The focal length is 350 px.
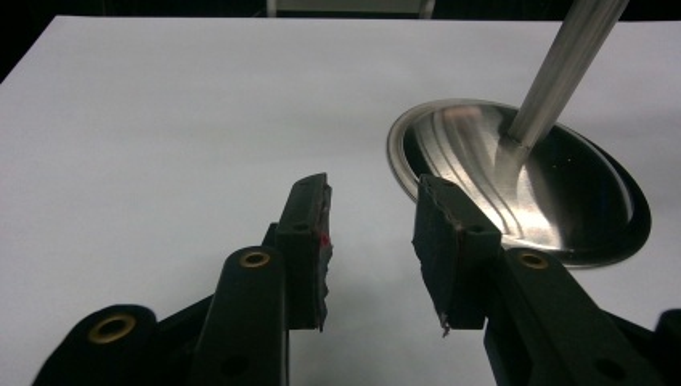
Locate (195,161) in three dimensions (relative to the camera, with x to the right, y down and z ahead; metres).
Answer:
(-0.077, -0.017, 0.185)

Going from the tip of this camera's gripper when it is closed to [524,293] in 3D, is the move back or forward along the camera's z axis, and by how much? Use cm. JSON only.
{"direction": "back", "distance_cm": 5.3}

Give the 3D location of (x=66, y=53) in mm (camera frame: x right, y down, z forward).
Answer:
(-205, -104, 258)

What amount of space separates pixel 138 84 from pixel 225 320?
9.36 inches

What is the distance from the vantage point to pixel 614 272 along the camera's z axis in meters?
0.158

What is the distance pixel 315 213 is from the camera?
3.24 inches

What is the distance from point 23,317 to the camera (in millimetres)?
119

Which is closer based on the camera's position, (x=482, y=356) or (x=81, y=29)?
(x=482, y=356)

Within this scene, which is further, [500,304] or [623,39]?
[623,39]

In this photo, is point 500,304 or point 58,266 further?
point 58,266

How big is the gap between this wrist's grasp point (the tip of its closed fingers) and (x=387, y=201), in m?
0.066

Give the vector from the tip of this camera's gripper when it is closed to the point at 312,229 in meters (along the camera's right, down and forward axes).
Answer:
(-0.016, 0.000, -0.038)

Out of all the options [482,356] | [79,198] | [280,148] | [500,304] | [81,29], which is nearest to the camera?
[500,304]

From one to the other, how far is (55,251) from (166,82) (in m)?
0.145

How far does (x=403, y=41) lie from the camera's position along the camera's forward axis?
342 mm

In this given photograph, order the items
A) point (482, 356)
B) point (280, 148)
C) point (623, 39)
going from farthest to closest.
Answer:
1. point (623, 39)
2. point (280, 148)
3. point (482, 356)

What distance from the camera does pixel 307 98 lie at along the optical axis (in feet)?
0.800

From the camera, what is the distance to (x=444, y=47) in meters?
0.341

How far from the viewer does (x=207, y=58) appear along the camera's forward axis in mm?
274

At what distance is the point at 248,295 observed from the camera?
61 millimetres

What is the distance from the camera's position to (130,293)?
5.06 inches

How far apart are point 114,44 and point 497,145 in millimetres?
299

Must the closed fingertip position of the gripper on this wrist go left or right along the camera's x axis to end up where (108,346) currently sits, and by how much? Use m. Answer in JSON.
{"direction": "left", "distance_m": 0.045}

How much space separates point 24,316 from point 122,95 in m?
0.153

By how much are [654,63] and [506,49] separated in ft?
0.535

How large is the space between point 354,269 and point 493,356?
0.081 metres

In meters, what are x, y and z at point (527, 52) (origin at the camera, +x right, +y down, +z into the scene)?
(0.191, -0.145, 0.355)
